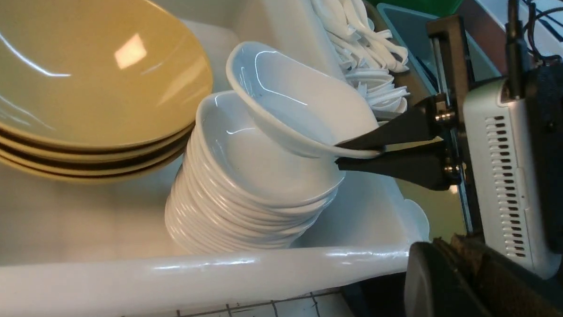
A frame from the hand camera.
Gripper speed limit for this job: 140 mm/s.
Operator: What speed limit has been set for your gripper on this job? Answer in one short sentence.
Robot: The gripper speed limit for this job is 140 mm/s.
Operator: What's the camera's distance to the tilted white dish seen at (295, 99)?
Robot: Roughly 0.362 metres
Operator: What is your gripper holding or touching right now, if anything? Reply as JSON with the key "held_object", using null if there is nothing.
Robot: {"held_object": "white dish"}
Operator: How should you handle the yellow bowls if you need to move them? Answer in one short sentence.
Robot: Grip them gently by the rim and set them down softly so they don't chip or slip.
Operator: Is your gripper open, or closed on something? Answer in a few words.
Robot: Closed on a dish's rim.
